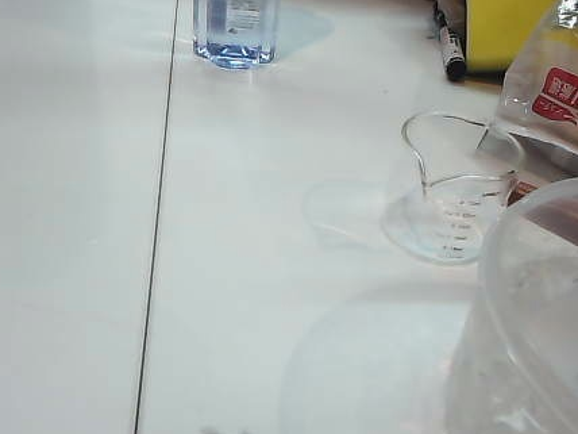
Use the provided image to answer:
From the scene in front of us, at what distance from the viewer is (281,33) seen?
0.51m

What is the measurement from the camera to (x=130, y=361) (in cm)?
23.8

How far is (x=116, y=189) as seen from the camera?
320 millimetres

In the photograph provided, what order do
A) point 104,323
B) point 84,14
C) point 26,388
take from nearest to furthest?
point 26,388 < point 104,323 < point 84,14

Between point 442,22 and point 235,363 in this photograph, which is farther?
point 442,22

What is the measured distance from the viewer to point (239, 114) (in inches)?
15.61

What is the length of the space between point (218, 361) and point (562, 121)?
248mm

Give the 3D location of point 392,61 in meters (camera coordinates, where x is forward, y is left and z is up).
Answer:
(0.490, -0.082, 0.124)

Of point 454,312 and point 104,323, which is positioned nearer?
point 104,323

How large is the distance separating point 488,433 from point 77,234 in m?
0.20

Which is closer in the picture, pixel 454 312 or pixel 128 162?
pixel 454 312

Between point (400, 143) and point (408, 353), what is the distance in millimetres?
171

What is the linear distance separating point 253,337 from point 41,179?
5.83 inches

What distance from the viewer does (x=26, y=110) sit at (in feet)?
1.21

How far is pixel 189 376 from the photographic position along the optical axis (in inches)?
9.28

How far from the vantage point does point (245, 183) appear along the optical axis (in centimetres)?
33.9

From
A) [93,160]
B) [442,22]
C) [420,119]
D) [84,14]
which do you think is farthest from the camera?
[442,22]

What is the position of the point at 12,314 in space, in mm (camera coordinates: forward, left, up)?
(249, 111, -39)

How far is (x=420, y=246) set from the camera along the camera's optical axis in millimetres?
314

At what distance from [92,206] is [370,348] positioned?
15.4 cm

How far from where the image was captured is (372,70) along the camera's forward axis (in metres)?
0.47

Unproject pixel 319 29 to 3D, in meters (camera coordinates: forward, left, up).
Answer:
(0.524, -0.026, 0.160)

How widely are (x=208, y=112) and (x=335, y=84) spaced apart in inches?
4.15
